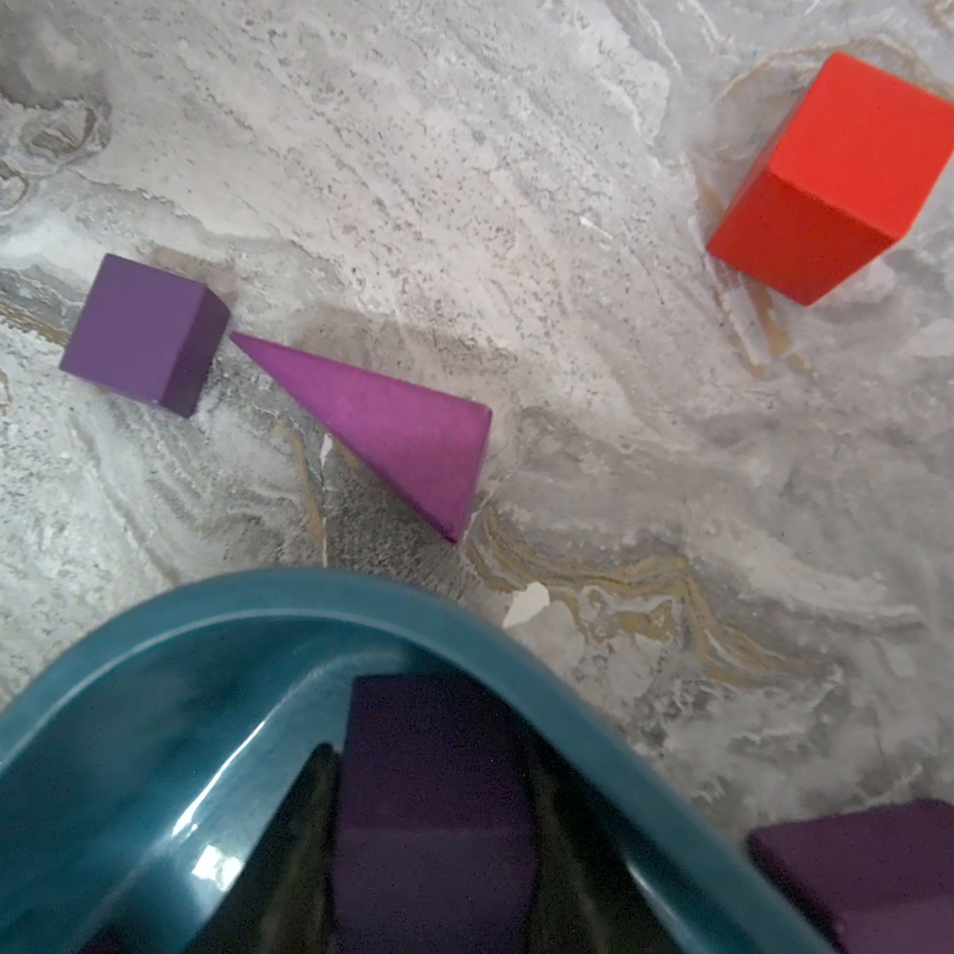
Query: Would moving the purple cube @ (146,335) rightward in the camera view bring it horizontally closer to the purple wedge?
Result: yes
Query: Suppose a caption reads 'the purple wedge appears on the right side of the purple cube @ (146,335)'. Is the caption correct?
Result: yes
